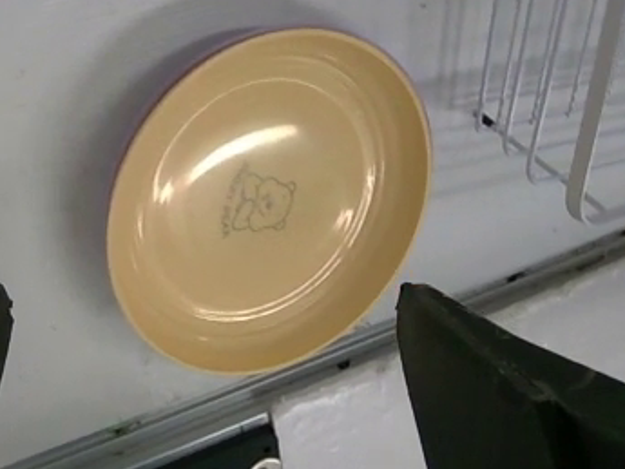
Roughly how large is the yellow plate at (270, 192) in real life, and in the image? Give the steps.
Actual size ~ 19.5 cm
Edges: (186, 362), (349, 36)
Size in pixels = sqrt((349 - 186)**2 + (362 - 36)**2) = 364 px
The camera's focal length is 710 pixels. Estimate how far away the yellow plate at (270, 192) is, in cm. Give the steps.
Depth = focal length * actual size / size in pixels = 710 * 19.5 / 364 = 38.0 cm
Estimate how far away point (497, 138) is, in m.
0.466
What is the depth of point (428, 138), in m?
0.404
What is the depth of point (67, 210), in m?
0.368
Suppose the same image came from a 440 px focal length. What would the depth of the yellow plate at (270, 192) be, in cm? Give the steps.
Depth = focal length * actual size / size in pixels = 440 * 19.5 / 364 = 23.6 cm
